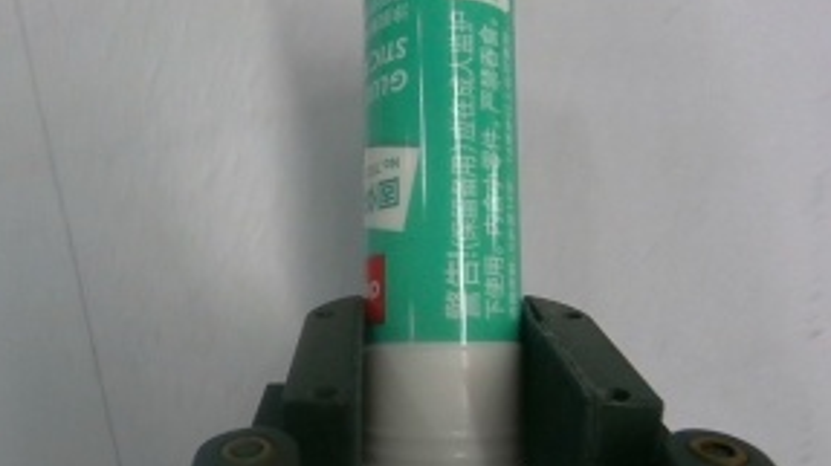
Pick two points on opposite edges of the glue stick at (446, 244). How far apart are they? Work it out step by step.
True size ≈ 2.1 cm
Edge pixels: (369, 244), (516, 244)
Apparent size = 516 − 369 = 147 px
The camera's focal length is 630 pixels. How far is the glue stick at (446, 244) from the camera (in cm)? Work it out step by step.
Depth = focal length × true size / apparent size = 630 × 2.1 / 147 = 9.0 cm
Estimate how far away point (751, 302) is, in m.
0.152
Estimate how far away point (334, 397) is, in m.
0.072
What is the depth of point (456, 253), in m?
0.086
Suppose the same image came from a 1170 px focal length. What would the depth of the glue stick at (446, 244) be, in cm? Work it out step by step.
Depth = focal length × true size / apparent size = 1170 × 2.1 / 147 = 16.7 cm
